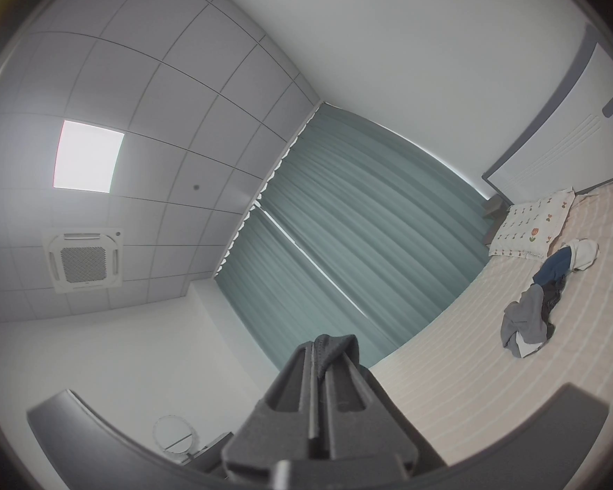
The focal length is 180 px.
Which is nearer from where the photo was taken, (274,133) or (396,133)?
(396,133)

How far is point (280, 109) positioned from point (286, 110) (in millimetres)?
104

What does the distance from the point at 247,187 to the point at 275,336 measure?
2.103 meters

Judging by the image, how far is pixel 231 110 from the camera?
1454mm

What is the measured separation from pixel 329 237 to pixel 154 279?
251.3cm

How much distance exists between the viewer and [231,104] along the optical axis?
1.406 m

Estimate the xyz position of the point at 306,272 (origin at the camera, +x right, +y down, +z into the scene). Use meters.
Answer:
(-0.005, 0.331, 2.153)

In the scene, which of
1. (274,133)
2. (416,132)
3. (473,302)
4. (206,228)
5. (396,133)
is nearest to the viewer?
(473,302)

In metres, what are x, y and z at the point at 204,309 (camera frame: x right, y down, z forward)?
(-1.606, 0.993, 2.518)

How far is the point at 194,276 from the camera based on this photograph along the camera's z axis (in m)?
2.731

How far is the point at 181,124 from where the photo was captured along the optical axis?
1230 millimetres

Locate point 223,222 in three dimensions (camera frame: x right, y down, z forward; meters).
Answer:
(-1.193, -0.322, 2.461)

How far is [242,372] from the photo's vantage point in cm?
209.8

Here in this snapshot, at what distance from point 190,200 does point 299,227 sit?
1.336 meters

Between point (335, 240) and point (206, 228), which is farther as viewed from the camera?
point (206, 228)

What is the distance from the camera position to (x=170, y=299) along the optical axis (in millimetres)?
2577

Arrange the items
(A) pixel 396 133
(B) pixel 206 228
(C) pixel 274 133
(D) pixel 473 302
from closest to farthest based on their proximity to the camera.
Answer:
(D) pixel 473 302 → (A) pixel 396 133 → (C) pixel 274 133 → (B) pixel 206 228

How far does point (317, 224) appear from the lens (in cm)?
208.5

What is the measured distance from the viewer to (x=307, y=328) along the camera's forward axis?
213.6 centimetres

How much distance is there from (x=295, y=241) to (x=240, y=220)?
104.1 centimetres

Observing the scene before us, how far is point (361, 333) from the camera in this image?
5.865ft

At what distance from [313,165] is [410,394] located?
232.7cm

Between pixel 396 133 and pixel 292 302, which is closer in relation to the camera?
pixel 396 133
